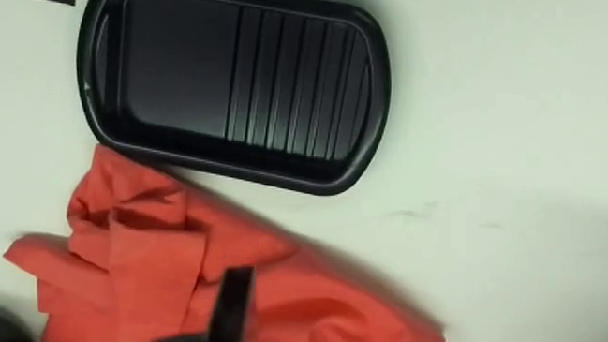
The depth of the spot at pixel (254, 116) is 57.6 cm.
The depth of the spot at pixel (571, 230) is 55.7 cm.
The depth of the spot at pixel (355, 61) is 54.2 cm.
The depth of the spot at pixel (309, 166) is 57.1 cm.
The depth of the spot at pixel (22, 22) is 60.4 cm.
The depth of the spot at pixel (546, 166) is 54.8 cm.
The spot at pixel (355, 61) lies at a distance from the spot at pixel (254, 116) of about 9.7 cm.
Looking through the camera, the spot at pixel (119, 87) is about 59.3 cm away.
